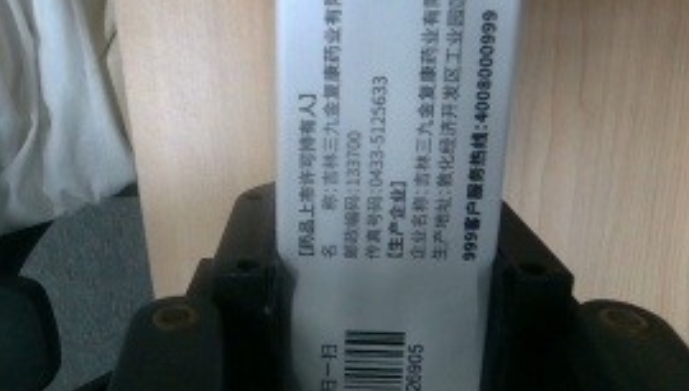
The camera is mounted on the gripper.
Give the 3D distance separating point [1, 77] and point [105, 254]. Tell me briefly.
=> Somewhere around 0.747 meters.
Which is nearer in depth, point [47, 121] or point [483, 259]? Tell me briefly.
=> Point [483, 259], I think.
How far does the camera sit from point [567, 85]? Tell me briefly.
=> About 0.312 meters.
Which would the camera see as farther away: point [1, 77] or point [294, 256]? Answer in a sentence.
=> Point [1, 77] is further away.
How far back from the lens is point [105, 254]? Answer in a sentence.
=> It's about 0.979 meters away.
